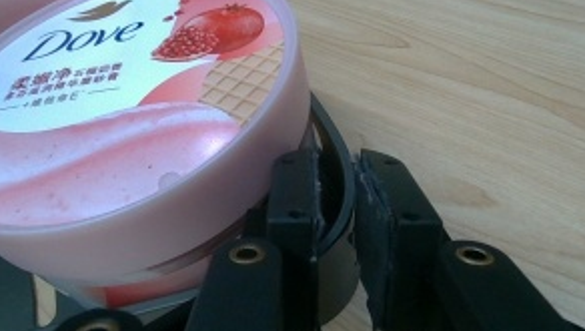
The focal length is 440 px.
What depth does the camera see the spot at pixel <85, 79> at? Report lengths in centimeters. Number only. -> 10.5
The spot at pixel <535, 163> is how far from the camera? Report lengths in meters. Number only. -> 0.154
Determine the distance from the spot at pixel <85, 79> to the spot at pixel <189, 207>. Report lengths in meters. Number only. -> 0.054
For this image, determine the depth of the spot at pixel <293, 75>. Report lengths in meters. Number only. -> 0.082
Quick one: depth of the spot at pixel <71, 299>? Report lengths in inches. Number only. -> 5.6
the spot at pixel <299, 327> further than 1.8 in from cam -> yes
